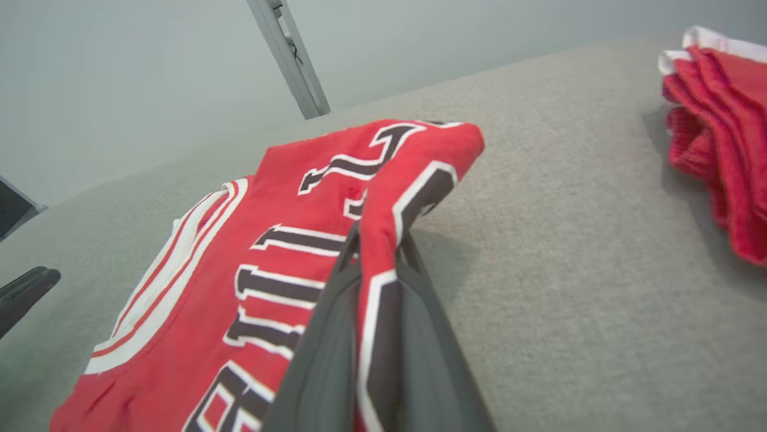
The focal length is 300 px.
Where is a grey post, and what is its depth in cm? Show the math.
Location: (288, 57)
Edges: (277, 61), (305, 48)
Size in pixels = √((305 − 277)² + (61 − 48)²) = 31 px
Actual size ≈ 6.5 cm
Depth = focal length × actual size ÷ size in pixels = 300 × 6.5 ÷ 31 = 62.9 cm
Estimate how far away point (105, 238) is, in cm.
29.7
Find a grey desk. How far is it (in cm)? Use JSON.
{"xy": [569, 270], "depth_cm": 14.0}
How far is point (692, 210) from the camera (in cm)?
14.3
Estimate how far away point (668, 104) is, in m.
0.206
